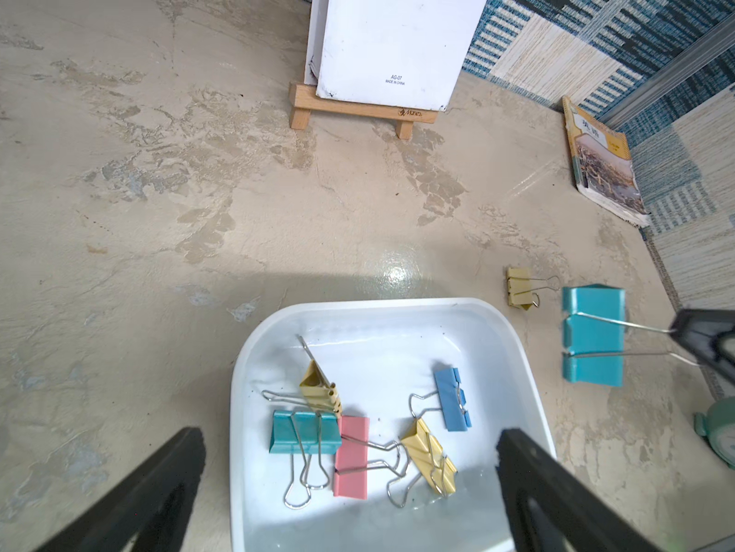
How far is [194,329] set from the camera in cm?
24.5

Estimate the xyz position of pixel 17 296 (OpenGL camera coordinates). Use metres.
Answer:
(-0.246, -0.014, -0.205)

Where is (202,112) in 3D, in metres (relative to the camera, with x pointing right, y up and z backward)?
(-0.176, 0.164, -0.316)

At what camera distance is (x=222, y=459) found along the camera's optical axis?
0.731ft

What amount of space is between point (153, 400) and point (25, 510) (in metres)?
0.079

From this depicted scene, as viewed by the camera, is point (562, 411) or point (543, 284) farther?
point (543, 284)

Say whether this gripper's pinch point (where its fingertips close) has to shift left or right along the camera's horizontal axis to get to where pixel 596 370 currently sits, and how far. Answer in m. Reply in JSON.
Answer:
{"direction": "right", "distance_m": 0.126}

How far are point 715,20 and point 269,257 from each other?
0.890 metres

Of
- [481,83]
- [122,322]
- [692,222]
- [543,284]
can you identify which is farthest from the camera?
[692,222]

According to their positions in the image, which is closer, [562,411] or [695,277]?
[562,411]

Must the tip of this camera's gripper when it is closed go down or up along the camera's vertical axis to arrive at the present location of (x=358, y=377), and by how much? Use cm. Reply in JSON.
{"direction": "down", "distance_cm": 3.6}

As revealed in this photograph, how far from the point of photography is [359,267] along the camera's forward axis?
0.332 meters

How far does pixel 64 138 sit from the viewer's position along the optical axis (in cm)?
25.1

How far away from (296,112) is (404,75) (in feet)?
0.410

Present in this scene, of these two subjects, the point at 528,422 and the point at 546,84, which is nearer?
the point at 528,422

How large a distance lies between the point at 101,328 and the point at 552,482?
280mm

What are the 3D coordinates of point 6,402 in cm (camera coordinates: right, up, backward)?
(-23.0, -7.5, -18.6)

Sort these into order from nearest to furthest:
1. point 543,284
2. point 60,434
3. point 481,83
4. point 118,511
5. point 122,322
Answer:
point 118,511
point 60,434
point 122,322
point 543,284
point 481,83

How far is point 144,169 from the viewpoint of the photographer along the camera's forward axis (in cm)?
27.1

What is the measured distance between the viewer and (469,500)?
27.0 centimetres

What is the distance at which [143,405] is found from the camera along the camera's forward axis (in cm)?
21.4

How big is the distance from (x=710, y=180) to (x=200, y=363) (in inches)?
35.58

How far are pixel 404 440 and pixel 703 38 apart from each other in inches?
35.00

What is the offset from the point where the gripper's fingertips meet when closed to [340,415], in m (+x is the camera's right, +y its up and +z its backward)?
(-0.018, -0.055, -0.149)

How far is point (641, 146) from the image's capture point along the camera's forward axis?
0.720 m

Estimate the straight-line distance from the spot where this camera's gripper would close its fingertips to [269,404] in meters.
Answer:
0.160

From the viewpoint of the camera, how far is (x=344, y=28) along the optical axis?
269 mm
